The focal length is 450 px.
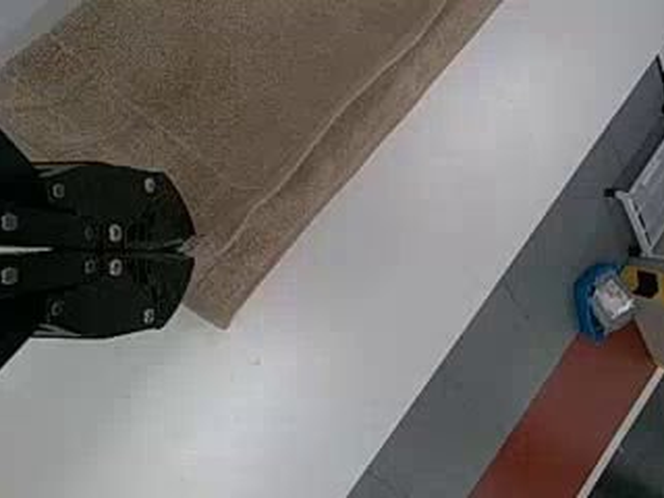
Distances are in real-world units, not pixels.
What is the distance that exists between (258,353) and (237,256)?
7.8 cm

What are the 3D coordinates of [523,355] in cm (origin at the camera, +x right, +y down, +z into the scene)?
(80.1, 44.6, 185.4)

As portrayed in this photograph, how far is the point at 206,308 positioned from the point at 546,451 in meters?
2.31

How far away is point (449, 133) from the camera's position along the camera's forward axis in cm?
36.7

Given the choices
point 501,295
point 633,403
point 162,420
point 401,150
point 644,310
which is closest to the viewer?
point 162,420

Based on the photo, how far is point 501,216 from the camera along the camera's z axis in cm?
41.6

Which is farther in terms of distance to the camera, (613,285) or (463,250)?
(613,285)

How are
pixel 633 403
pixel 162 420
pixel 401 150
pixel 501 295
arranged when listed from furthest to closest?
pixel 633 403 > pixel 501 295 > pixel 401 150 > pixel 162 420

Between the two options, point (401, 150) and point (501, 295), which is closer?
point (401, 150)

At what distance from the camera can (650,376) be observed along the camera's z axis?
2471mm

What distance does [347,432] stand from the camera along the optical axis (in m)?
0.38

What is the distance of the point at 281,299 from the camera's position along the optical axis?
325mm

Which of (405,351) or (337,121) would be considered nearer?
(337,121)

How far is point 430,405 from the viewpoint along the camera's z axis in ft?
5.38

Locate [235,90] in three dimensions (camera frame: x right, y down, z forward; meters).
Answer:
(-0.060, -0.098, 0.279)

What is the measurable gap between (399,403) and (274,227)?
0.682ft

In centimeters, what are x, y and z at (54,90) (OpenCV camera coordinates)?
(-14.5, -8.3, 23.7)

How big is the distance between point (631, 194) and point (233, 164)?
80.45 inches

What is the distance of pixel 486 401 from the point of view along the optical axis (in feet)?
5.89

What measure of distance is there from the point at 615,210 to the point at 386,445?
1.42 m

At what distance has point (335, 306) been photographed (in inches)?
13.70

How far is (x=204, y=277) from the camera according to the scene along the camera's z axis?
28.5cm

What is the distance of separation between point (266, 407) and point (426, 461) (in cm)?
157.9
